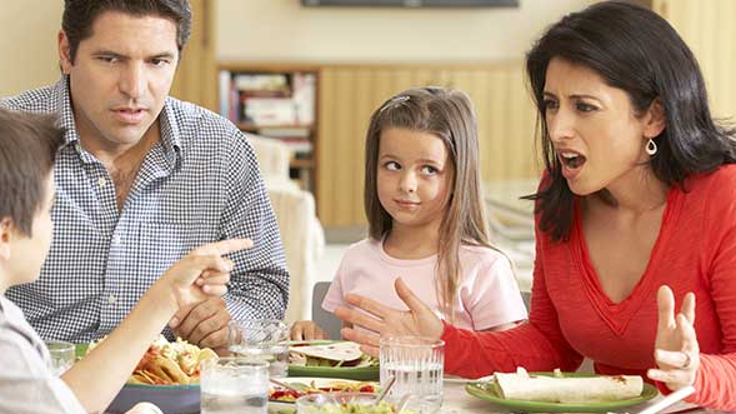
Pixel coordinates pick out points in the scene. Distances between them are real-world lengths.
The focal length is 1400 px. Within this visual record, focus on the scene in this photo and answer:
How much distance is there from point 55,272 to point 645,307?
104cm

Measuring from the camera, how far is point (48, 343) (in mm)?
1940

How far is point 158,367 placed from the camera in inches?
76.4

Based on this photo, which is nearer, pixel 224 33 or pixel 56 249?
pixel 56 249

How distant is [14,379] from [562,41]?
3.68 feet

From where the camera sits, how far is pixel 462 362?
7.24ft

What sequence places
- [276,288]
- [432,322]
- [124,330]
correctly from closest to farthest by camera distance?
1. [124,330]
2. [432,322]
3. [276,288]

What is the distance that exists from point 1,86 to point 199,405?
6810 mm

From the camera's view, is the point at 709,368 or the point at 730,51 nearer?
the point at 709,368

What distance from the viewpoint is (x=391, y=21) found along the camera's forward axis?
8.82 meters

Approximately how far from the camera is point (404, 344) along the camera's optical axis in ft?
6.32

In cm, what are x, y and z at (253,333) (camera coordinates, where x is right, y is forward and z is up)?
(-17, 207, -19)

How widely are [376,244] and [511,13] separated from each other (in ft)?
20.8

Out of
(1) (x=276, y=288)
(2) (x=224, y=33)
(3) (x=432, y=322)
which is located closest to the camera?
(3) (x=432, y=322)

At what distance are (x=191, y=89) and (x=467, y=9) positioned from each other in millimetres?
1891

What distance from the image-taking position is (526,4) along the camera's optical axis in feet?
29.6

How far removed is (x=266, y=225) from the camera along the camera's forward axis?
8.75ft

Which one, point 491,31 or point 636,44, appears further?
point 491,31

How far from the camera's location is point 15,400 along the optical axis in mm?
1486

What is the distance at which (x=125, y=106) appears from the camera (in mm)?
2427

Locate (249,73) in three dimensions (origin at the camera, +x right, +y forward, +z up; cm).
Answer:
(-72, 850, 81)

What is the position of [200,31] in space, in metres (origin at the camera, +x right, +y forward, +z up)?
(-0.99, 8.24, 1.03)

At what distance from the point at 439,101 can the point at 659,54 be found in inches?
26.5
